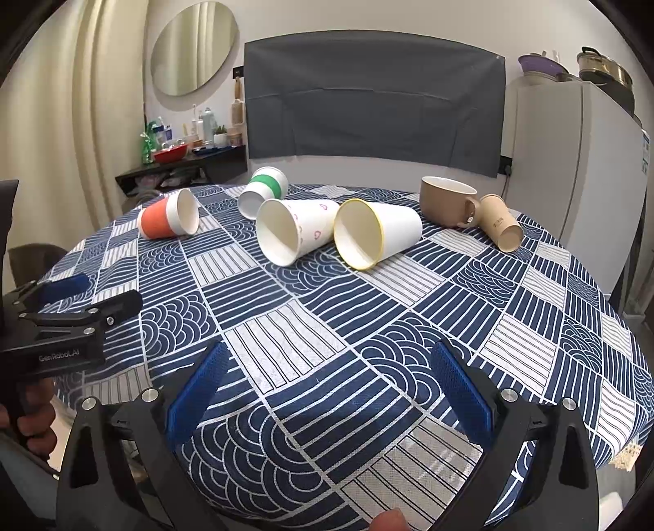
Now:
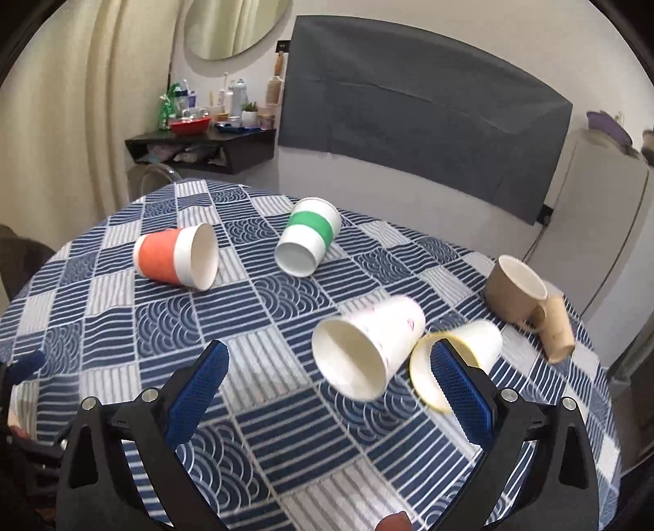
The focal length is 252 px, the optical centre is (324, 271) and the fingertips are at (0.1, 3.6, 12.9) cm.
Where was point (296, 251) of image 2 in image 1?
[252, 198]
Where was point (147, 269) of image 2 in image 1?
[147, 228]
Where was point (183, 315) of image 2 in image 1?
[173, 251]
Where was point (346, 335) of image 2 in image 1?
[271, 217]
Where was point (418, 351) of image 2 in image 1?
[338, 226]
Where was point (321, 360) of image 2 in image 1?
[263, 246]
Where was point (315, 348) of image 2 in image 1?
[259, 240]
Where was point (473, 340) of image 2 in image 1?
[378, 207]
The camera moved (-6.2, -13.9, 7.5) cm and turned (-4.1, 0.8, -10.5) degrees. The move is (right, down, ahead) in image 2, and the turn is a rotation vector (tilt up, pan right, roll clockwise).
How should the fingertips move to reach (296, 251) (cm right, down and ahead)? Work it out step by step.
In image 1: (252, 198)
Lens distortion: too large to triangulate
Estimated depth ≈ 28.7 cm
Right of the camera = (x - centre x) · depth / focal length = (296 - 324) · 28.7 / 252 = -3.2 cm
Down from the camera = (y - centre y) · depth / focal length = (251 - 271) · 28.7 / 252 = -2.3 cm
Offset = (right, down, depth) - fingertips = (-3.2, -2.3, 28.7) - (0.1, 3.6, 12.9) = (-3.3, -5.9, 15.8) cm
Between the fingers? no
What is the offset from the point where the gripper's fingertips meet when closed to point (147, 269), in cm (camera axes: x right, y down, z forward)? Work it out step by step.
In image 1: (147, 228)
Lens distortion: too large to triangulate
Estimated depth ≈ 23.1 cm
Right of the camera ≈ -19.9 cm
Down from the camera ≈ -0.3 cm
Offset = (right, down, depth) - fingertips = (-19.9, -0.3, 23.1) - (0.1, 3.6, 12.9) = (-20.0, -3.9, 10.2) cm
Between the fingers? no
